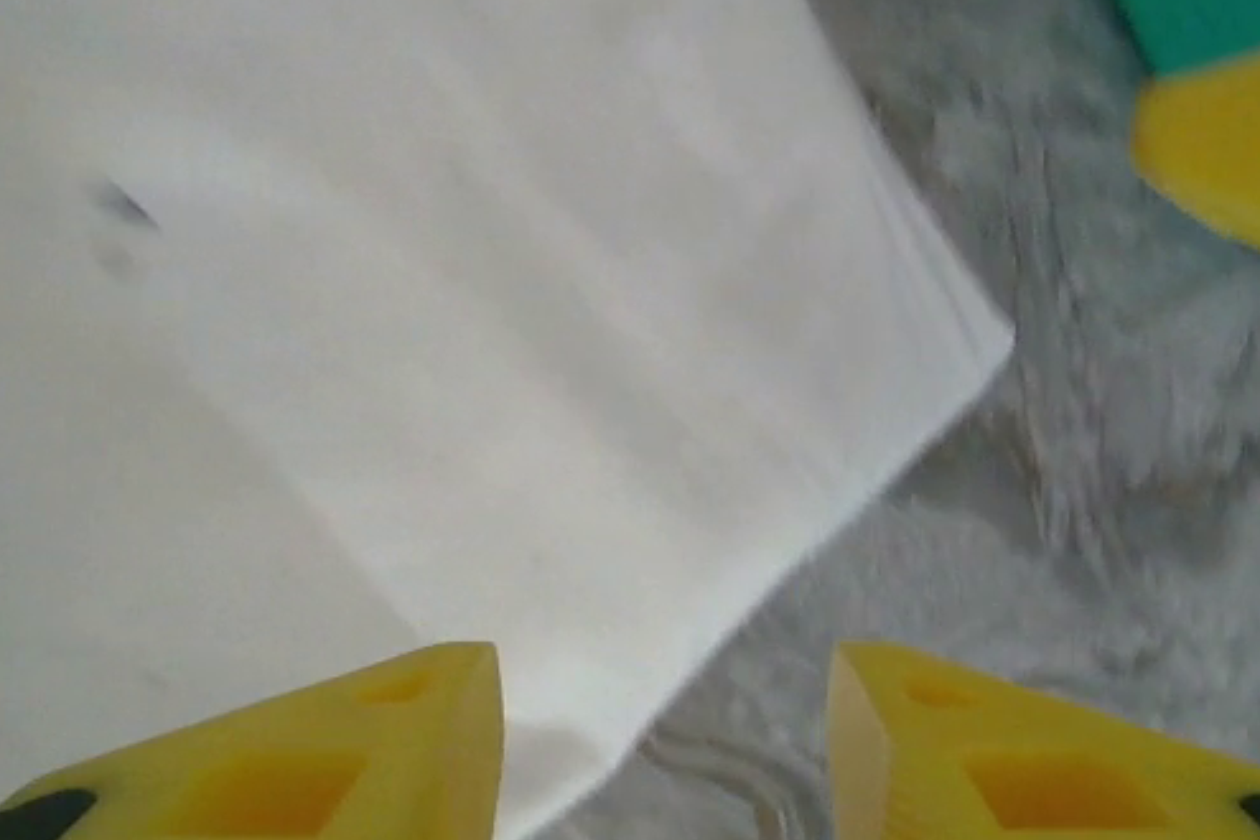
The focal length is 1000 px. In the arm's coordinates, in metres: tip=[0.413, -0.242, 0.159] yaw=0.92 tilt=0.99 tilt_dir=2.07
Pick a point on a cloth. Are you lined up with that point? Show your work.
Cloth: at (372, 255)
Spot straight below the gripper: (307, 733)
Offset right in the image ≈ -0.006 m, after correcting for the viewing angle (in raw pixels, the point is right of the landing spot)
Offset up in the image ≈ 0.096 m
Image right, in the arm's axes = (cos(yaw), sin(yaw)) = (cos(0.92), sin(0.92)) = (0.606, 0.796)
Image up, in the arm's axes = (-sin(yaw), cos(yaw)) = (-0.796, 0.606)
Move = offset right × image right + offset up × image up = -0.006 × (0.606, 0.796) + 0.096 × (-0.796, 0.606) = (-0.080, 0.053) m
Target = tip + move = (0.413, -0.242) + (-0.080, 0.053) = (0.333, -0.189) m
Length of the move = √((-0.080)² + 0.053²) = 0.096 m
Lined up (within 0.02 m)? 0.096 ≥ 0.02, so no
